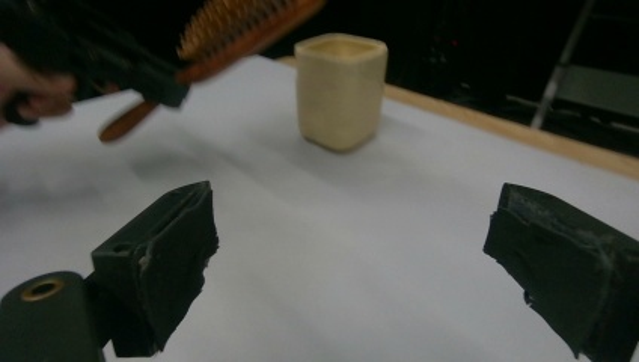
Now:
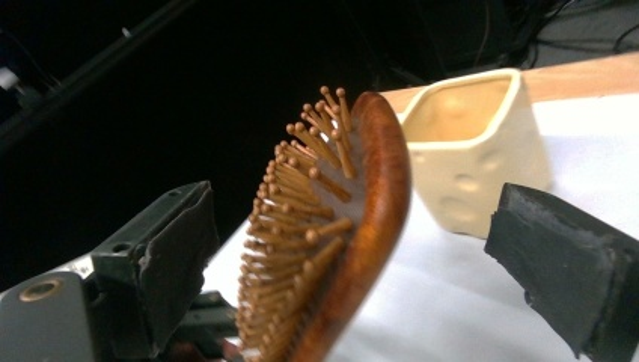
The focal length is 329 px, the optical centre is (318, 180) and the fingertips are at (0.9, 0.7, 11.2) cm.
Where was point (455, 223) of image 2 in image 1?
[311, 128]
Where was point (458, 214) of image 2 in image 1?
[315, 121]
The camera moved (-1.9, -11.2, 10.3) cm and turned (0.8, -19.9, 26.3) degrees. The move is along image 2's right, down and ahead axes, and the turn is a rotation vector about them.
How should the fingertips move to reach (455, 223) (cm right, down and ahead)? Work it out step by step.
In image 1: (311, 128)
Lens distortion: small
Corrected for the turn = (311, 128) rotated by (-0.8, 19.9, -26.3) degrees = (402, 113)
Shift in y = 113 - 223 = -110 px
Pixels from centre = 113 - 180 = -67 px
Depth = (focal length × move down - pixels from centre × move ahead) / shift = (329 × (-11.2) - (-67) × 10.3) / (-110) = (-3684.8 - (-690.1)) / (-110) = -2994.7 / (-110) = 27.2 cm
Right of the camera = (x - centre x) × depth / focal length = (455 - 318) × 27.2 / 329 = 11.3 cm
Down from the camera = (y - centre y) × depth / focal length = (223 - 180) × 27.2 / 329 = 3.6 cm
From the fingertips = (right, down, depth) - fingertips = (11.3, 3.6, 27.2) - (0.9, 0.7, 11.2) = (10.4, 2.9, 16.0) cm
If I closed now, would that point be between the fingertips? no
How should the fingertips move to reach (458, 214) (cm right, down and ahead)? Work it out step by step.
In image 1: (315, 121)
Lens distortion: small
Corrected for the turn = (315, 121) rotated by (-0.8, 19.9, -26.3) degrees = (402, 104)
Shift in y = 104 - 214 = -110 px
Pixels from centre = 104 - 180 = -76 px
Depth = (focal length × move down - pixels from centre × move ahead) / shift = (329 × (-11.2) - (-76) × 10.3) / (-110) = (-3684.8 - (-782.8)) / (-110) = -2902 / (-110) = 26.4 cm
Right of the camera = (x - centre x) × depth / focal length = (458 - 318) × 26.4 / 329 = 11.2 cm
Down from the camera = (y - centre y) × depth / focal length = (214 - 180) × 26.4 / 329 = 2.7 cm
From the fingertips = (right, down, depth) - fingertips = (11.2, 2.7, 26.4) - (0.9, 0.7, 11.2) = (10.3, 2.0, 15.2) cm
If I closed now, would that point be between the fingertips? no
